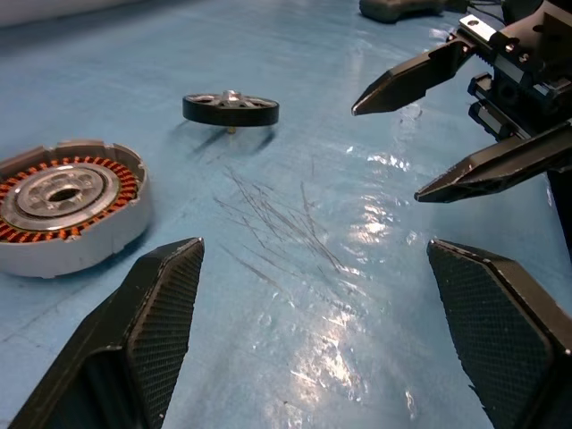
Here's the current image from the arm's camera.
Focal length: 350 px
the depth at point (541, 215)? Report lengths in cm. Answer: 26.2 cm
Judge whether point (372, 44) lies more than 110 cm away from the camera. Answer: nope
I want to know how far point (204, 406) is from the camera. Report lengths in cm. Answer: 14.8 cm
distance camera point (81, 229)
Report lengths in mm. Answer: 187 mm
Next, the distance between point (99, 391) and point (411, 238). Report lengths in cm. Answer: 21.0 cm
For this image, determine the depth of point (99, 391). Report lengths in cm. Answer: 6.0 cm
